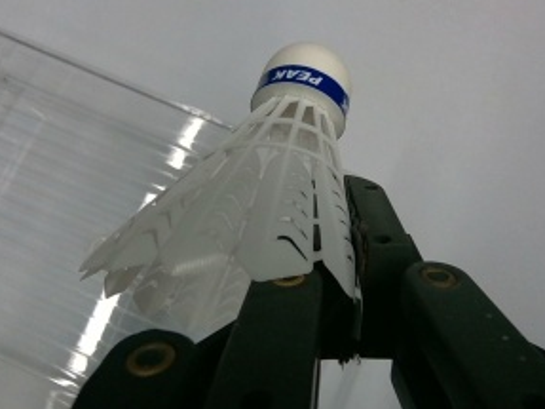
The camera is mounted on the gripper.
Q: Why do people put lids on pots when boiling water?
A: A lid traps heat and steam, so the water boils sooner.
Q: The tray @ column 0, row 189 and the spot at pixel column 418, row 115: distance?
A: The distance is about 26.4cm.
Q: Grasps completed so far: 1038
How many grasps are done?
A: 1038 grasps
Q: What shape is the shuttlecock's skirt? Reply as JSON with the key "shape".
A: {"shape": "cone"}
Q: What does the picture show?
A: Dark gripper fingers are holding a white shuttlecock, with a clear ridged plastic object behind it and a plain grey background.
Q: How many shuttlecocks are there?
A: There is one shuttlecock.
